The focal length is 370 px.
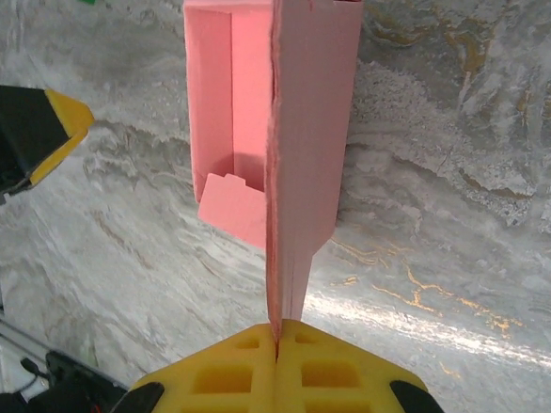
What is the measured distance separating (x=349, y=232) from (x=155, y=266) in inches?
9.02

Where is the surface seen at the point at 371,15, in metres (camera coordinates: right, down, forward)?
(0.063, -0.125, 0.238)

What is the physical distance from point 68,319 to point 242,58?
46.4cm

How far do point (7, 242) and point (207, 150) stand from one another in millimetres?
519

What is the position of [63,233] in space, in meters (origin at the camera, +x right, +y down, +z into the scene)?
(-0.290, 0.037, 0.496)

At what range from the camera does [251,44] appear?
0.257 metres

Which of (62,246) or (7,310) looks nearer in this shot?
(62,246)

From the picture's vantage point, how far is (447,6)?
0.704ft

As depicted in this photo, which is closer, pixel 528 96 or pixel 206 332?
pixel 528 96

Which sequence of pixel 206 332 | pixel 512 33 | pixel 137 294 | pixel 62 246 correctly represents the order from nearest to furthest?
1. pixel 512 33
2. pixel 206 332
3. pixel 137 294
4. pixel 62 246

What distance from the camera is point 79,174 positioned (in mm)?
453

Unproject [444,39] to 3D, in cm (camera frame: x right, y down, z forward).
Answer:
(10.1, -10.0, 21.8)

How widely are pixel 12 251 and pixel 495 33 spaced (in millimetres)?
702

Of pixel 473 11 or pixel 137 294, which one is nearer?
pixel 473 11

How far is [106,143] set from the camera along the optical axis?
1.359 ft

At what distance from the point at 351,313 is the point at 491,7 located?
0.709 ft

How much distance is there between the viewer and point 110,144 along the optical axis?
1.346 feet

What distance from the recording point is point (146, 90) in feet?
1.199

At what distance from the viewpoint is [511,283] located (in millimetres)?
218

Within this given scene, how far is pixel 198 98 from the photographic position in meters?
0.261

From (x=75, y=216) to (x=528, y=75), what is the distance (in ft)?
1.611

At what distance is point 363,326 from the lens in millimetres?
274

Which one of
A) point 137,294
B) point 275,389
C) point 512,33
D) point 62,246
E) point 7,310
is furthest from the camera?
point 7,310
